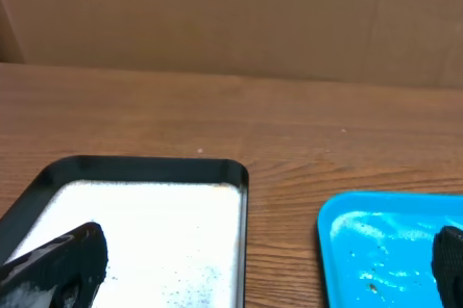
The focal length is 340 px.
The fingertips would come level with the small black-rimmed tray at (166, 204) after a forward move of 17.4cm.
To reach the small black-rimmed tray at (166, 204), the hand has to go left.
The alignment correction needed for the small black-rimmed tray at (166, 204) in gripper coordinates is 9.5cm to the left and 13.3cm down.
